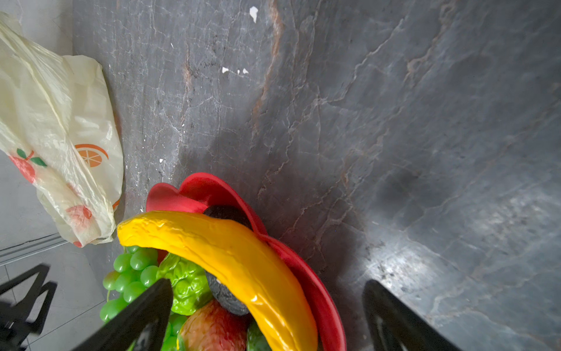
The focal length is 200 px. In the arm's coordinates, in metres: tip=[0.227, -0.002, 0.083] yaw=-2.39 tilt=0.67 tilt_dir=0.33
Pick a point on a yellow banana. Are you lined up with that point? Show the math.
Yellow banana: at (215, 243)
Spot straight below the gripper: (283, 268)
Gap right in the image ~ -0.038 m
Gap up in the image ~ 0.009 m
Image right, in the arm's axes = (cos(yaw), sin(yaw)) = (cos(-2.39), sin(-2.39)) = (-0.731, -0.683)
Image up, in the arm's axes = (-sin(yaw), cos(yaw)) = (0.683, -0.731)
Move = gap right * image right + gap up * image up = -0.038 * (-0.731, -0.683) + 0.009 * (0.683, -0.731) = (0.034, 0.019) m
Target = tip + move = (0.227, -0.002) + (0.034, 0.019) = (0.261, 0.017) m
Length of the move = sqrt(0.034**2 + 0.019**2) = 0.039 m
Lined up (within 0.02 m)? 0.039 >= 0.02, so no
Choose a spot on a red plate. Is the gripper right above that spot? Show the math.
Red plate: at (203, 190)
Spot straight below the gripper: (283, 268)
Gap right in the image ~ -0.090 m
Gap up in the image ~ 0.022 m
Image right, in the arm's axes = (cos(yaw), sin(yaw)) = (cos(-2.39), sin(-2.39)) = (-0.731, -0.683)
Image up, in the arm's axes = (-sin(yaw), cos(yaw)) = (0.683, -0.731)
Move = gap right * image right + gap up * image up = -0.090 * (-0.731, -0.683) + 0.022 * (0.683, -0.731) = (0.081, 0.045) m
Target = tip + move = (0.227, -0.002) + (0.081, 0.045) = (0.308, 0.043) m
Length of the move = sqrt(0.081**2 + 0.045**2) = 0.093 m
Lined up (within 0.02 m)? 0.093 >= 0.02, so no
